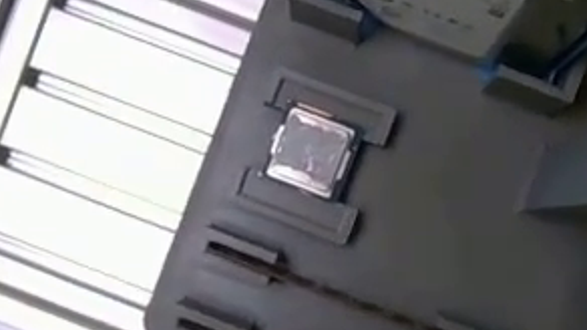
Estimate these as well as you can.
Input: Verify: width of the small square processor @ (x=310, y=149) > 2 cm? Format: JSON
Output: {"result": true}
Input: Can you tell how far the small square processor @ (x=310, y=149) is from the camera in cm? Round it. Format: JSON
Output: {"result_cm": 35}
